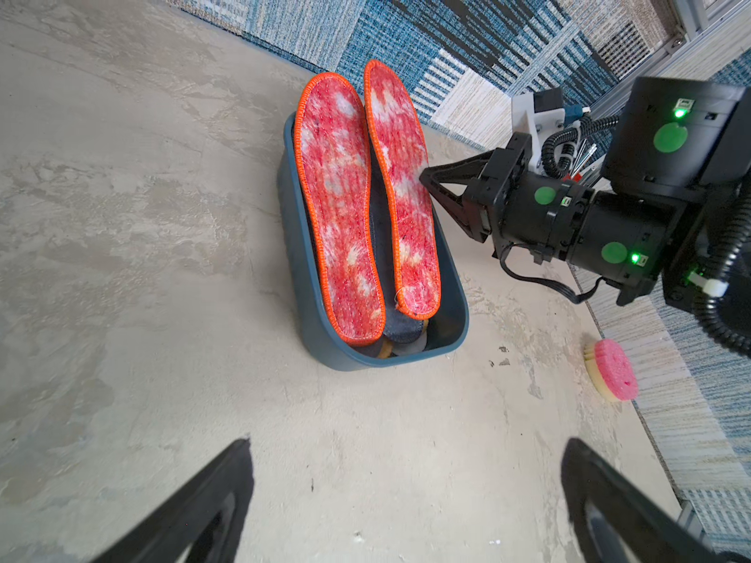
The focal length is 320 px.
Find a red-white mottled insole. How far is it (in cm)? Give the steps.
Location: (394, 127)
Endpoints: (385, 64), (426, 318)
Apparent size = √((426 − 385)² + (318 − 64)²) = 257 px
True size ≈ 24.2 cm
Distance from the camera = focal length × true size ÷ apparent size = 320 × 24.2 ÷ 257 = 30.1 cm
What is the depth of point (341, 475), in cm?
24.3
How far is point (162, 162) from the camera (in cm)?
26.3
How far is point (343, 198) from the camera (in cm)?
28.8
